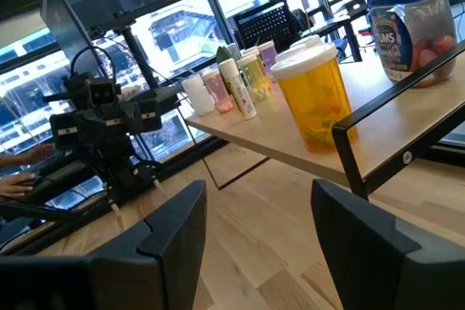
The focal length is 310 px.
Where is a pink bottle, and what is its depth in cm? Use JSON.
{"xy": [212, 79], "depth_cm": 44.5}
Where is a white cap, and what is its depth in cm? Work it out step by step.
Location: (308, 60)
Edges: (273, 75), (335, 48)
Span in pixels = sqrt((335 - 273)^2 + (75 - 48)^2) = 68 px
True span ≈ 4.3 cm
Depth = focal length * true span / span in pixels = 310 * 4.3 / 68 = 19.6 cm
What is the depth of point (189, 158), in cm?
78.2
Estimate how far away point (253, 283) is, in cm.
33.5
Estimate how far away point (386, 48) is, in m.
0.246
